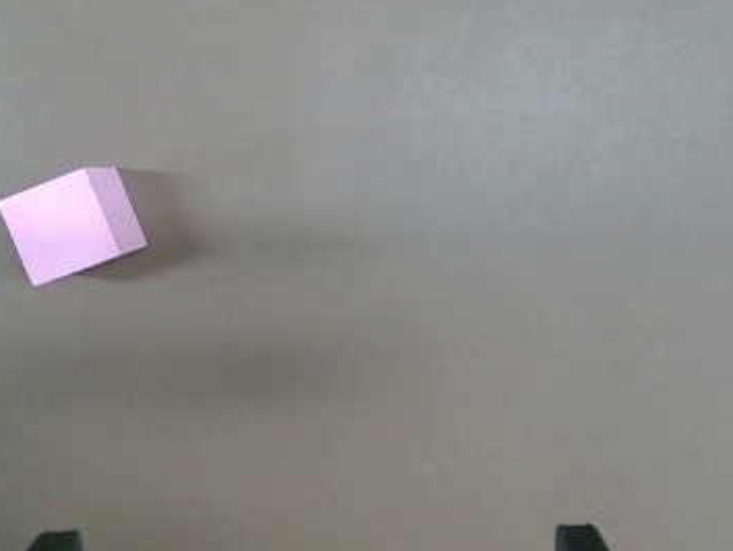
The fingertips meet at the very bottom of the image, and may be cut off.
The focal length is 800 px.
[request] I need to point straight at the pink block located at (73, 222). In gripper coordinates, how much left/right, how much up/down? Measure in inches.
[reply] left: 6.9 and up: 1.4
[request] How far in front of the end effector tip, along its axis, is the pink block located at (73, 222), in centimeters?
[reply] 34.7
